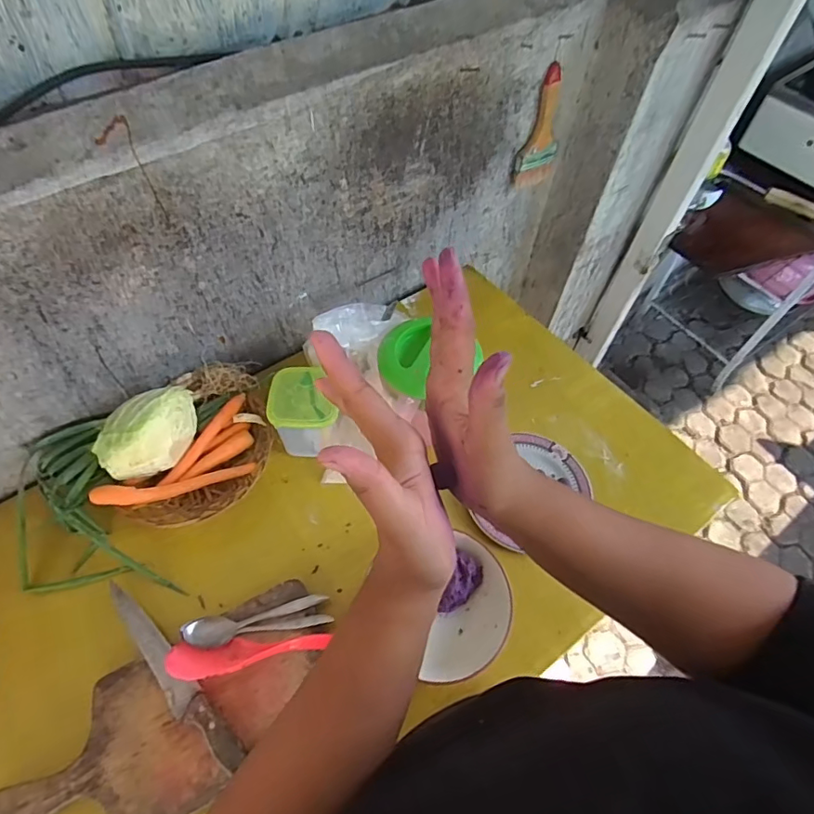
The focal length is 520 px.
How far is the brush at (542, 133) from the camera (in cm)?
90.4
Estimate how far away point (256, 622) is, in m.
0.610
